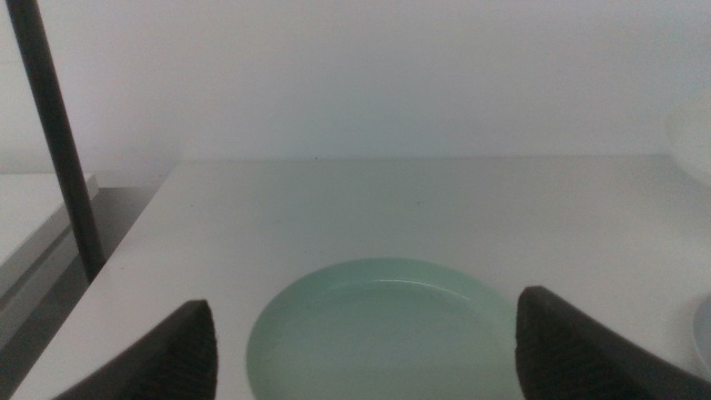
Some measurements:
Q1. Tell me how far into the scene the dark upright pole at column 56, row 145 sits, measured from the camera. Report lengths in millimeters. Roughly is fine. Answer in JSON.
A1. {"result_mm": 390}

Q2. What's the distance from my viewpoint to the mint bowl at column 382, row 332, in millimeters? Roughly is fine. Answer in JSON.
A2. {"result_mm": 359}

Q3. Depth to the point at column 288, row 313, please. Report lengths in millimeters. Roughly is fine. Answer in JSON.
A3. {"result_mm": 370}

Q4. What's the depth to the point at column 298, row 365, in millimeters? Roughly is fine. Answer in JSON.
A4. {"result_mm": 332}

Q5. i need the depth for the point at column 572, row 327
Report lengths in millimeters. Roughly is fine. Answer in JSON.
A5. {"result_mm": 94}

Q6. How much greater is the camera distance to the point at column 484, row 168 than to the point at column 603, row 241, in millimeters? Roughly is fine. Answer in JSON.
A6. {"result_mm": 159}

